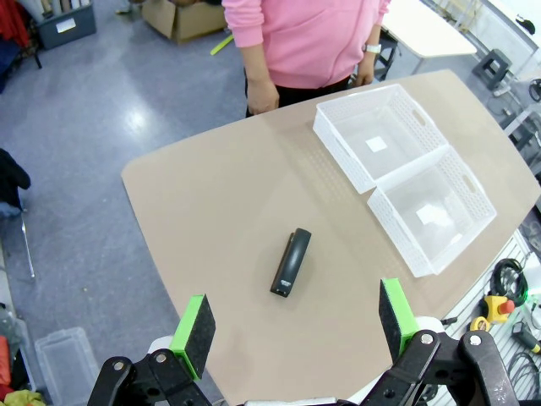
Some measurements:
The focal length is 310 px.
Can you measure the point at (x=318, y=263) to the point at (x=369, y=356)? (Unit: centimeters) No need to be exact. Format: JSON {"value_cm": 20}
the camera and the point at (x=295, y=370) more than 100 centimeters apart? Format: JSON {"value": false}
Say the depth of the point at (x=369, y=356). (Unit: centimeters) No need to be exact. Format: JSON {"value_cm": 50}
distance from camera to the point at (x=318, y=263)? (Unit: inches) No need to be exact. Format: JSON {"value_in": 22}
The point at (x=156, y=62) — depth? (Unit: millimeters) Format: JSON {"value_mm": 1961}
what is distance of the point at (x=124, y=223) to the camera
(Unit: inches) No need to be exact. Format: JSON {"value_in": 56}
